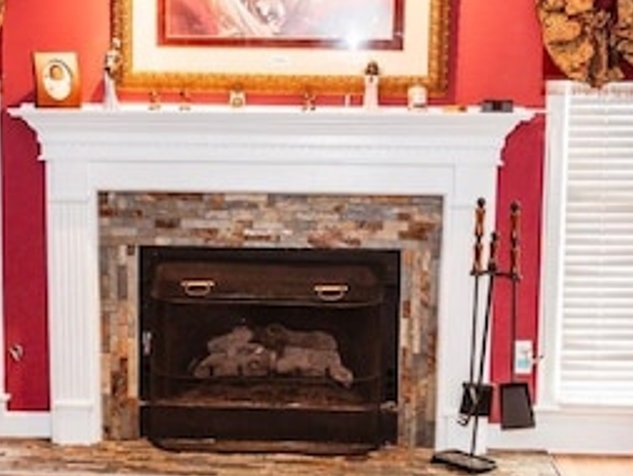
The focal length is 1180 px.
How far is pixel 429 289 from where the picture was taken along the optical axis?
5.04 m

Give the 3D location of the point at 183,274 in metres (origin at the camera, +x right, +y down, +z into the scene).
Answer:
(-0.57, 0.16, 5.02)

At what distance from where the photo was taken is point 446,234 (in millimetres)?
4961

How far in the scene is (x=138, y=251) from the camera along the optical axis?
5.07 meters

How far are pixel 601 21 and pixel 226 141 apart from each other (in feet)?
5.22

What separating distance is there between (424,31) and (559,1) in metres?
0.55

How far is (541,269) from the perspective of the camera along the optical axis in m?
5.06

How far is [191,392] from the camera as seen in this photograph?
5089 mm

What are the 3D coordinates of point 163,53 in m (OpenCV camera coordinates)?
(-0.65, -0.77, 4.95)

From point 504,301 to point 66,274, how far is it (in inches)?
73.6

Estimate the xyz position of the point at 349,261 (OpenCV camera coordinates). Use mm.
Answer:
(137, 102, 5064)

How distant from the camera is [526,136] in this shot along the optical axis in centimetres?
499

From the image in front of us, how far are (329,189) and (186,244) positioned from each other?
2.19 ft

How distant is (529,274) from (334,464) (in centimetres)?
116

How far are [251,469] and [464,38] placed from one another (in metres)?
1.98

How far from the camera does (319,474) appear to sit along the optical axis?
4739 millimetres

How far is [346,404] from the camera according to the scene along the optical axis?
16.5 feet

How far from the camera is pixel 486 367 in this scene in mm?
5073
